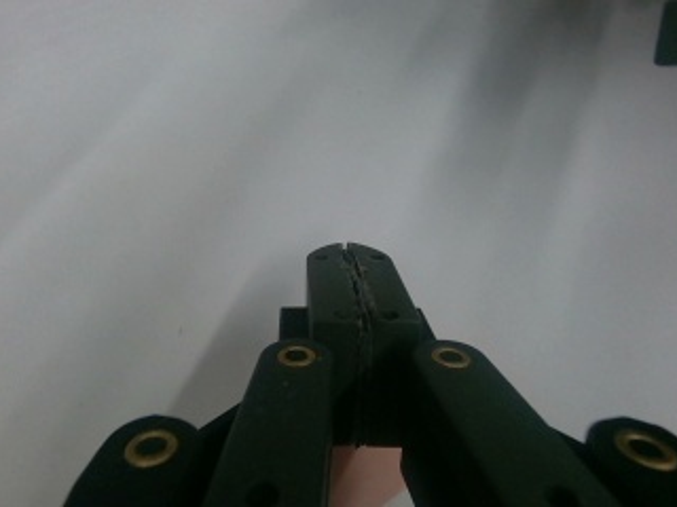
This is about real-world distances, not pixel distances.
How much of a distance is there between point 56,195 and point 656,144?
215 mm

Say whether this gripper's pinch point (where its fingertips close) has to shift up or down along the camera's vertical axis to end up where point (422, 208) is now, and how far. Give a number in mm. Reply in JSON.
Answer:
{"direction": "up", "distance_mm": 22}

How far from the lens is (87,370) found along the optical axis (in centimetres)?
11.1

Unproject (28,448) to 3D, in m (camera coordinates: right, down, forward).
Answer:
(-0.073, 0.046, 0.101)

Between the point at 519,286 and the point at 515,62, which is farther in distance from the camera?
the point at 515,62

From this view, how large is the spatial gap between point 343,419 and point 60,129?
0.420ft

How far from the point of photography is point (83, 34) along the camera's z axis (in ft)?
0.518

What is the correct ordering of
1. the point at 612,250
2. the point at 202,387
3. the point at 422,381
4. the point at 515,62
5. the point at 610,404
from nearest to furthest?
the point at 422,381 → the point at 202,387 → the point at 610,404 → the point at 612,250 → the point at 515,62

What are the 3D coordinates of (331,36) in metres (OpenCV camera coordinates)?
(-0.003, -0.085, 0.180)

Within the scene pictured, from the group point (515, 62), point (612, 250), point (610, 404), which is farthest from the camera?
point (515, 62)

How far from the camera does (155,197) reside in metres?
0.136

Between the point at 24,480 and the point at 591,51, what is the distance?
9.82 inches

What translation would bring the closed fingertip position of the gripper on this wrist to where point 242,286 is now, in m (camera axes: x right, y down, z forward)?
(-0.029, 0.002, 0.015)

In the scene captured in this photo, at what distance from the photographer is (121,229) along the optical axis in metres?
0.129

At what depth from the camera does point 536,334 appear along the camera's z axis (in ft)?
0.461

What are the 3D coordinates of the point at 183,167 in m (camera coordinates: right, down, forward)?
(-0.049, -0.027, 0.142)

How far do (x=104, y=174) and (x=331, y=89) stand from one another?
84 millimetres

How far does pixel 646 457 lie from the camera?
58 mm

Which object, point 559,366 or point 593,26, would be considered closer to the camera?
point 559,366

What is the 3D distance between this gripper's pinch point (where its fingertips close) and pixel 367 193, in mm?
46

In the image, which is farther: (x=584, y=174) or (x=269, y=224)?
(x=584, y=174)

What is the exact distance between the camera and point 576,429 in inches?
5.13

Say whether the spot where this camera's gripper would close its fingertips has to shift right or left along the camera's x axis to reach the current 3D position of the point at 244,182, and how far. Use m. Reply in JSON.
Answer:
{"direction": "left", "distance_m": 0.031}

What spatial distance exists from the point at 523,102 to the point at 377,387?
0.486 ft

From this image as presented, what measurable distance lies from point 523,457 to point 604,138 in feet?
0.548

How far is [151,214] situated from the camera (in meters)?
0.133

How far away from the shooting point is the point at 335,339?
0.077 m
